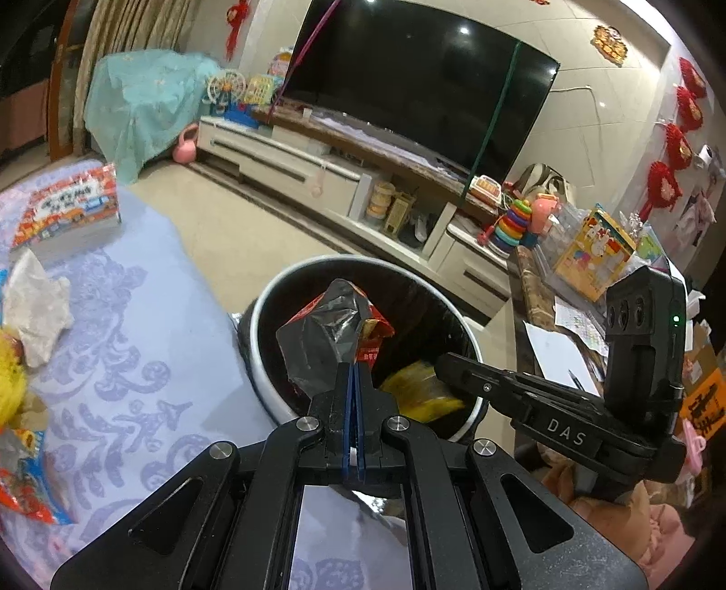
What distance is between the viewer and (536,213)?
84.0cm

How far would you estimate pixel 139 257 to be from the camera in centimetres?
22.2

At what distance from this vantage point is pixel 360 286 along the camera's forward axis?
0.295 metres

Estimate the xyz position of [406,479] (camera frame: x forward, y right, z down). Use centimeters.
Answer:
(6.0, 1.5, 4.7)

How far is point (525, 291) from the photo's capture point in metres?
0.530

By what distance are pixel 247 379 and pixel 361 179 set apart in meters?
1.065

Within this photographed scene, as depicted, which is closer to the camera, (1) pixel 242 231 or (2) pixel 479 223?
(2) pixel 479 223

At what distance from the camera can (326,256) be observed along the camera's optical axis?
0.874 ft

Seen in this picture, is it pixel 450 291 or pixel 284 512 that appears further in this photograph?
pixel 450 291

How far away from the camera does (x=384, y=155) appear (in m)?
1.008

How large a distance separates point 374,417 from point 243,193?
1.481 meters

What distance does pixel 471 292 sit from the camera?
3.480 ft

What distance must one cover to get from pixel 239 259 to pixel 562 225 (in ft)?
3.506

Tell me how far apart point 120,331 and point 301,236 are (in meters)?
1.097

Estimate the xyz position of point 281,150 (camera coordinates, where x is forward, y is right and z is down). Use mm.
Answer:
(1156, -318, -693)

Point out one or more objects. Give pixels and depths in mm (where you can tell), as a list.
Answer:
- TV cabinet [295, 167]: 1169 mm
- cluttered side table [535, 291]: 524 mm
- crumpled red snack bag [327, 336]: 134 mm
- round bin [268, 295]: 212 mm
- orange wrapper [27, 489]
- picture book [68, 213]

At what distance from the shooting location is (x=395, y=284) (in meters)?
0.294

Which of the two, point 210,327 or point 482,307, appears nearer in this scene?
point 210,327
